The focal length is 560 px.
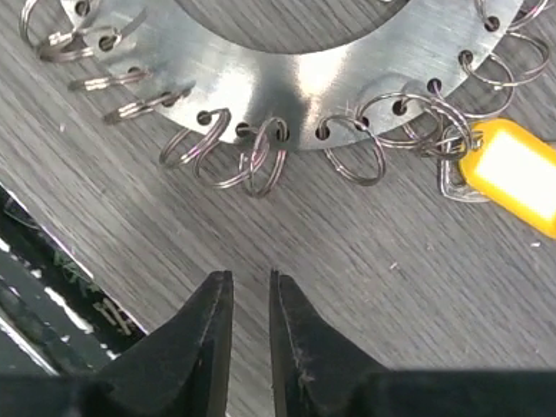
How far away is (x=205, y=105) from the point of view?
0.159m

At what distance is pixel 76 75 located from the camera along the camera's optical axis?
158mm

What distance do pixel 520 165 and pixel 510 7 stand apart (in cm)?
4.4

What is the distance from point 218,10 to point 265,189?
52 mm

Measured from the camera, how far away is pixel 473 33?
16.1 cm

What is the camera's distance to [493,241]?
17.3cm

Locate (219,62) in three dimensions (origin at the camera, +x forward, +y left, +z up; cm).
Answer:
(15.8, 1.6, 4.1)

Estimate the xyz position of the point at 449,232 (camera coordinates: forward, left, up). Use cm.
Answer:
(17.1, -5.1, -0.7)

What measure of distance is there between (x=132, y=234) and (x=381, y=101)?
82 mm

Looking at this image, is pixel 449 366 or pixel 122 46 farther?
pixel 449 366

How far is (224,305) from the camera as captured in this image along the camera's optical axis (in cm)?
12.5

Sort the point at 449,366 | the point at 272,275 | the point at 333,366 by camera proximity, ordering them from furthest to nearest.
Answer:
the point at 449,366, the point at 272,275, the point at 333,366

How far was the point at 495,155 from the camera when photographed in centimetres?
16.3

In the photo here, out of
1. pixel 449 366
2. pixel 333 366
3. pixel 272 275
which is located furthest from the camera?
pixel 449 366

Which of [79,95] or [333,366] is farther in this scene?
[79,95]

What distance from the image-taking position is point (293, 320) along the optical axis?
106mm

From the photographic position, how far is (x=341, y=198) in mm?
167

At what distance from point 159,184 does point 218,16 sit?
0.050m

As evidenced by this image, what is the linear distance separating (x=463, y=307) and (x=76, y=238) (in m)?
0.119

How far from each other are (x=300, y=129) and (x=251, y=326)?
0.060m

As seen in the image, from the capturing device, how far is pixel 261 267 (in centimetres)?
16.8

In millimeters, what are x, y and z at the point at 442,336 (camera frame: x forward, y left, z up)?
(175, -51, -40)

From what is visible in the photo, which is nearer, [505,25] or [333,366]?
[333,366]
